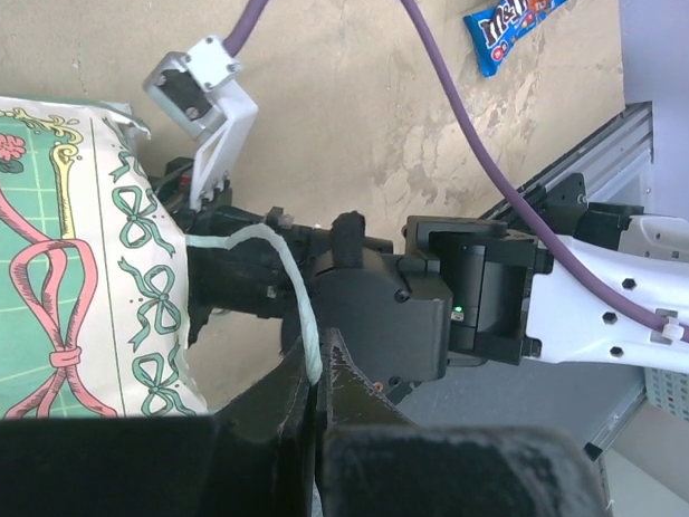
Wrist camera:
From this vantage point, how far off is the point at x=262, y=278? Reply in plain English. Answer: From the viewpoint of this photo, the point at x=262, y=278 is 23.1 centimetres away.
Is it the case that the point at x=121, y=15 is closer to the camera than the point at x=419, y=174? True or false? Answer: true
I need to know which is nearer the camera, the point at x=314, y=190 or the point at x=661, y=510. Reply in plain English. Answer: In this photo, of the point at x=314, y=190 and the point at x=661, y=510, the one closer to the camera is the point at x=314, y=190.
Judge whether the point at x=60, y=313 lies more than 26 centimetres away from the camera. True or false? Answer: false
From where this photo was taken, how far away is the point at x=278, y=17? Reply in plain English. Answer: In camera coordinates, the point at x=278, y=17 has a depth of 33.7 centimetres.
